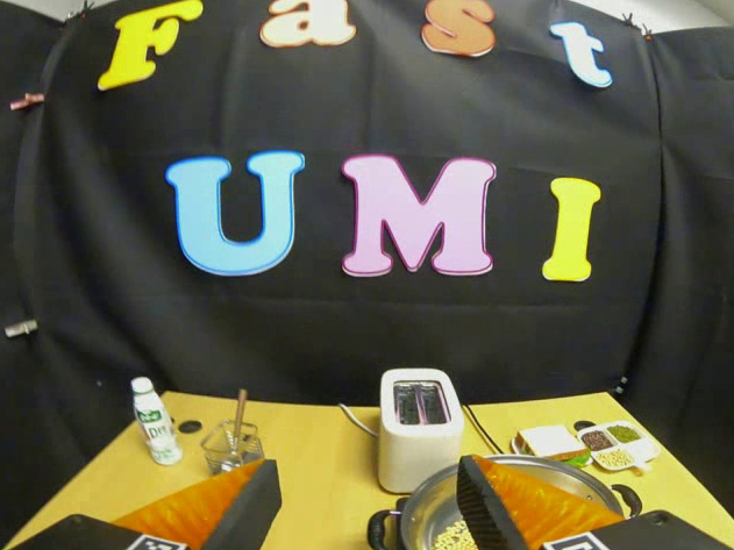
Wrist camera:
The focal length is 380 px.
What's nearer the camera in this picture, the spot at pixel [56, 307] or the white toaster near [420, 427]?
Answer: It's the white toaster near [420, 427].
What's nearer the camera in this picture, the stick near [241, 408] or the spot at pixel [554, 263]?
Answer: It's the stick near [241, 408].
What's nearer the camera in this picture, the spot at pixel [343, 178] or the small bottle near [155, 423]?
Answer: It's the small bottle near [155, 423].
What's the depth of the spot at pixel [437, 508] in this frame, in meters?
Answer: Depth: 0.377 m.
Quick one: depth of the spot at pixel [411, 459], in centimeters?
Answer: 48.9 cm, roughly.
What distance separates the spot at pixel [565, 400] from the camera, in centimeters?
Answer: Depth: 77.0 cm.
